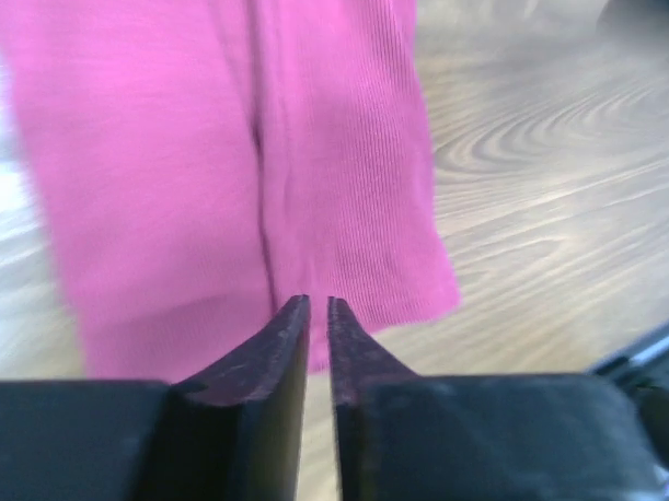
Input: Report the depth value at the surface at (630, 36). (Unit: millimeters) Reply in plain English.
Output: The surface at (630, 36) is at a depth of 281 millimeters.
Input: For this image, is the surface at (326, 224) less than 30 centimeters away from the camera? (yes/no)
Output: Yes
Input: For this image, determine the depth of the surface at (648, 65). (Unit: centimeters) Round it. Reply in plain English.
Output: In this image, the depth of the surface at (648, 65) is roughly 29 centimeters.
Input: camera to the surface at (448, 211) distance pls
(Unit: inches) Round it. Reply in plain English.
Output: In this image, the depth of the surface at (448, 211) is roughly 9 inches.
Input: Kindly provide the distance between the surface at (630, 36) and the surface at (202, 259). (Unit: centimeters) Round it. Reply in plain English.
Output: distance from the surface at (630, 36) to the surface at (202, 259) is roughly 31 centimeters
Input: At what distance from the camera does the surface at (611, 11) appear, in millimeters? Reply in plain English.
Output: Measured from the camera, the surface at (611, 11) is 268 millimeters away.
